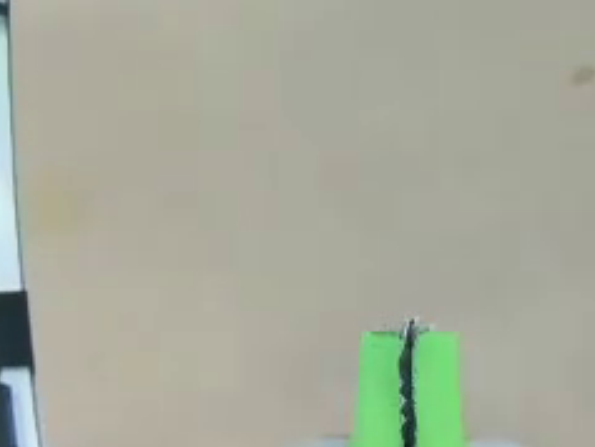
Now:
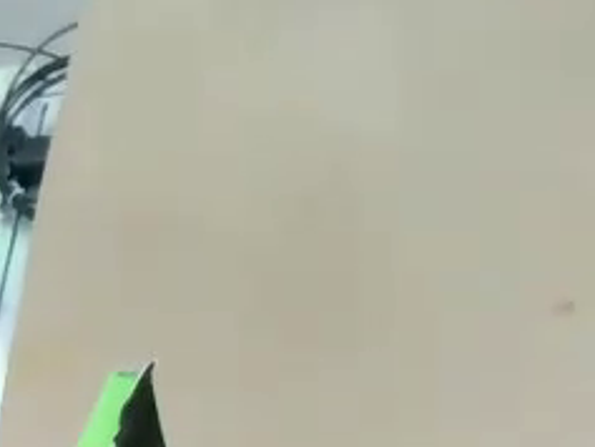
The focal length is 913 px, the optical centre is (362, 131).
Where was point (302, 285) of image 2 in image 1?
[311, 76]
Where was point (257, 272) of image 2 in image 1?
[260, 67]
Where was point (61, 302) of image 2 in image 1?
[60, 131]
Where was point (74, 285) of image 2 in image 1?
[69, 108]
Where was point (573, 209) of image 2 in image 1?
out of view
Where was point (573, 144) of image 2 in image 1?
out of view
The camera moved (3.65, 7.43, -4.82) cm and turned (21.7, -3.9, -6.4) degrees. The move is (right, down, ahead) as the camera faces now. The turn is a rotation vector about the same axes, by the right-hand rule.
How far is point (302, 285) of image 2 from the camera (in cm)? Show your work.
Same point in image 1: (311, 76)
Lens distortion: small
With the camera's turn undone = (311, 76) rotated by (-21.7, 3.9, 6.4) degrees = (359, 429)
Parallax in y = 429 - 285 = 144 px
Pixels from centre = 429 - 131 = 298 px
Depth = (focal length * move down - pixels from centre * move ahead) / parallax = (913 * 7.43 - 298 * (-4.82)) / 144 = (6783.59 - (-1436.36)) / 144 = 8219.95 / 144 = 57.1 cm
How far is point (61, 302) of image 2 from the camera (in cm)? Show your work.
Same point in image 1: (60, 131)
Lens distortion: too large to triangulate
Depth by eye: about 58.1 cm
